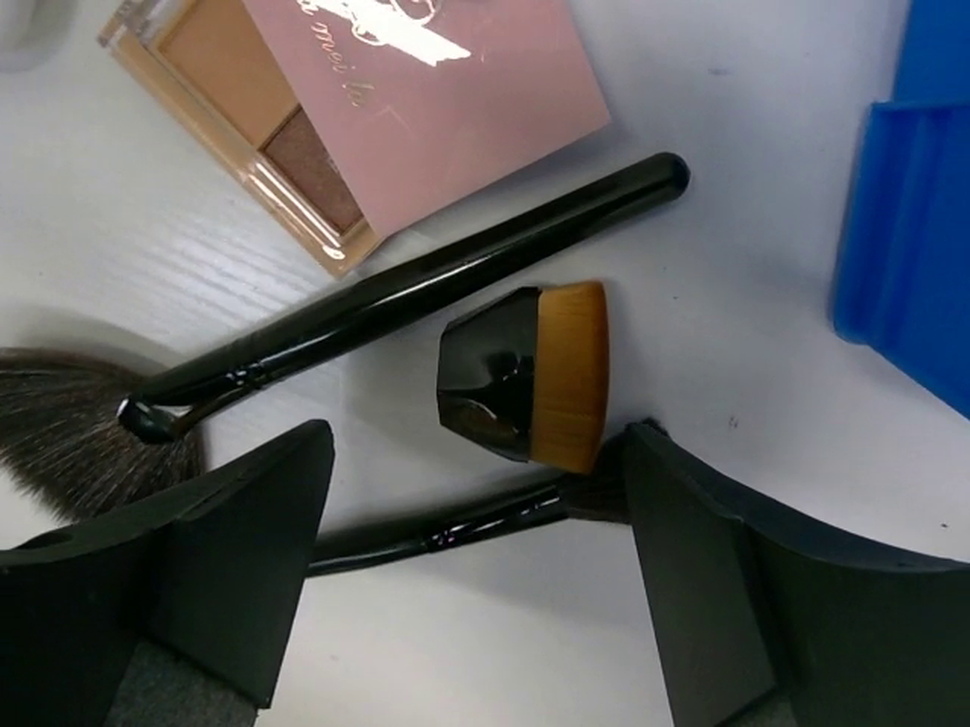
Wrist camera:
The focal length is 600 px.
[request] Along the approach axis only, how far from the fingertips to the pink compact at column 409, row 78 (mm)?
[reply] approximately 29 mm
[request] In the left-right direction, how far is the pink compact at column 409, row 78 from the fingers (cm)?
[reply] left: 1.1 cm
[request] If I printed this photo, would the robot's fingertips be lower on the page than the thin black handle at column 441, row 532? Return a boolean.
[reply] false
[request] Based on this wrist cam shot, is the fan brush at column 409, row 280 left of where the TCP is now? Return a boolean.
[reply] true
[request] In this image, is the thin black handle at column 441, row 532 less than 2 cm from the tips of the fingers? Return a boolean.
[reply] false
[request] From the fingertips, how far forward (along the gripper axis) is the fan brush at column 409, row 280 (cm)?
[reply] approximately 2.1 cm
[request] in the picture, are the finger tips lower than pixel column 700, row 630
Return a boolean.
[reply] false
